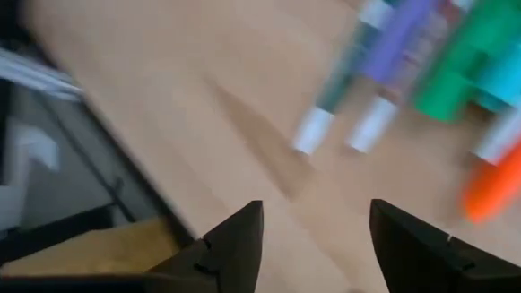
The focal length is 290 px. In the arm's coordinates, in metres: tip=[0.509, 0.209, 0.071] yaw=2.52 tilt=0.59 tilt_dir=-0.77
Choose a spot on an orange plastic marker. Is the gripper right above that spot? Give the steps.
Orange plastic marker: at (499, 182)
Going straight down, the gripper lands at: (378, 166)
Offset right in the image ≈ 0.057 m
Offset up in the image ≈ 0.003 m
Image right, in the arm's axes = (cos(yaw), sin(yaw)) = (cos(2.52), sin(2.52)) = (-0.813, 0.582)
Image up, in the arm's axes = (-sin(yaw), cos(yaw)) = (-0.582, -0.813)
Move = offset right × image right + offset up × image up = 0.057 × (-0.813, 0.582) + 0.003 × (-0.582, -0.813) = (-0.048, 0.031) m
New position = tip + move = (0.509, 0.209) + (-0.048, 0.031) = (0.461, 0.240) m
Distance to move = √((-0.048)² + 0.031²) = 0.057 m
Lined up (within 0.02 m)? 0.057 ≥ 0.02, so no
